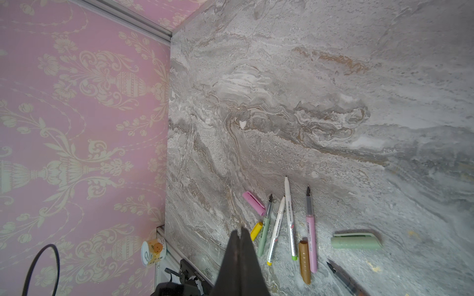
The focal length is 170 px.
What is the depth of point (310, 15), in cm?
27.4
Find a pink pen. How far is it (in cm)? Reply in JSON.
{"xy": [310, 217], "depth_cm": 26.0}
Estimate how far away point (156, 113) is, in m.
0.665
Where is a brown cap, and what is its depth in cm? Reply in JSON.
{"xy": [305, 270], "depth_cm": 26.3}
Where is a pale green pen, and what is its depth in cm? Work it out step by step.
Location: (260, 250)
Edges: (259, 256), (272, 194)
Span in pixels = √((272 − 259)² + (256 − 194)²) = 63 px
Physical span ≈ 12.0 cm
Depth = focal length × physical span ÷ span in pixels = 170 × 12.0 ÷ 63 = 32.4 cm
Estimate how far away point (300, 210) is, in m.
0.281
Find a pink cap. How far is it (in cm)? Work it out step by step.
Location: (247, 195)
Edges: (245, 192), (264, 213)
Span in pixels = √((264 − 245)² + (213 − 192)²) = 28 px
Physical span ≈ 5.5 cm
Depth = focal length × physical span ÷ span in pixels = 170 × 5.5 ÷ 28 = 33.4 cm
